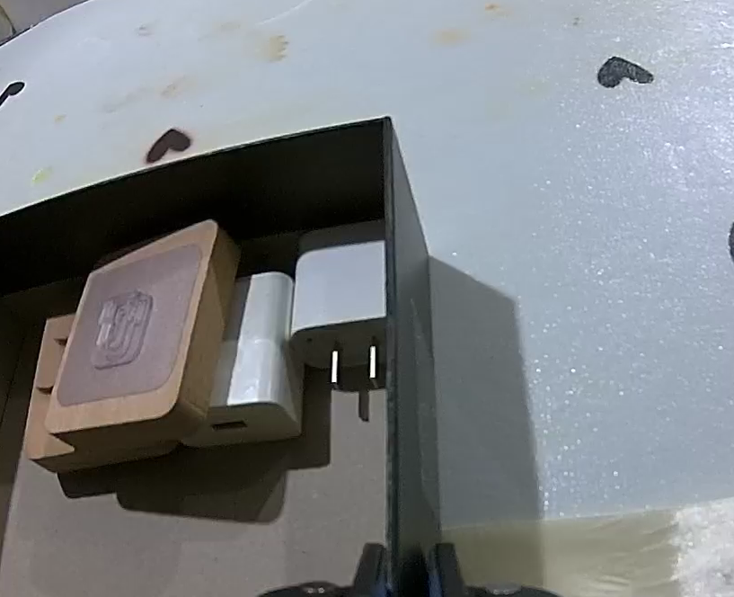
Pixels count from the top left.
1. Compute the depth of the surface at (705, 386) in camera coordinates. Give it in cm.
About 19.9 centimetres
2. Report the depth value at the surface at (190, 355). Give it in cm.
About 19.8 centimetres
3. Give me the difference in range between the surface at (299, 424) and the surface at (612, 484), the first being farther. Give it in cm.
About 2.9 centimetres
